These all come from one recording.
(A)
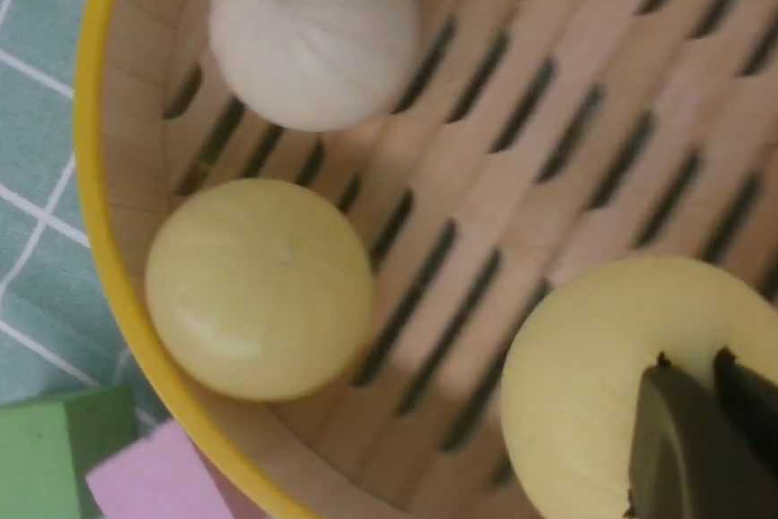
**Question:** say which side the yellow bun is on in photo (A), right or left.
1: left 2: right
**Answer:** 1

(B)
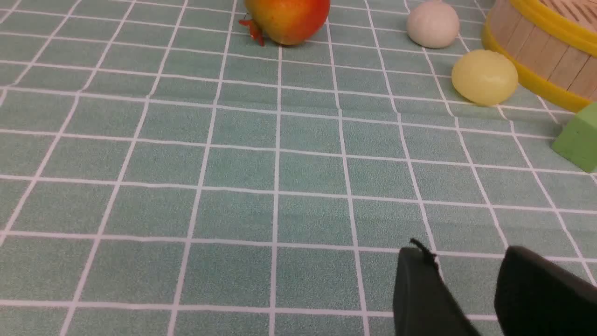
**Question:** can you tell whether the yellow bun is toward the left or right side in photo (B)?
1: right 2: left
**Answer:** 1

